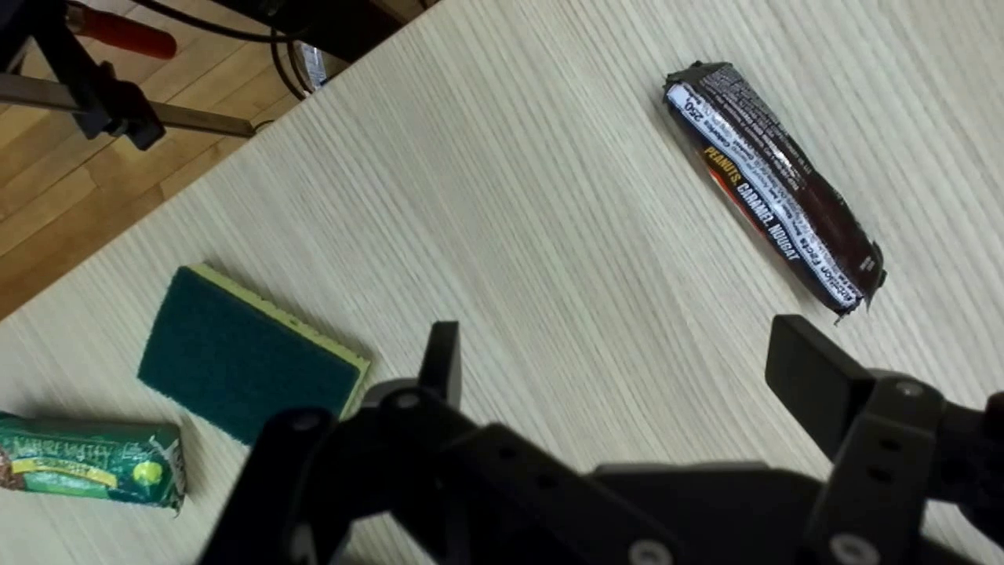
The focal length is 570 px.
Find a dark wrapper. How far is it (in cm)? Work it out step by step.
Location: (773, 188)
Opposite edges: (682, 70), (871, 302)
Span in pixels = sqrt((871 - 682)**2 + (302 - 70)**2) = 299 px
Actual span ~ 12.3 cm
Distance = focal length * actual span / span in pixels = 570 * 12.3 / 299 = 23.4 cm
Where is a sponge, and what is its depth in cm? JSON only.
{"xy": [250, 356], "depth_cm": 29.3}
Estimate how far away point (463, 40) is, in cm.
27.1
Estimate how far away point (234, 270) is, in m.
0.309
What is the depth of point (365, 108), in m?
0.284
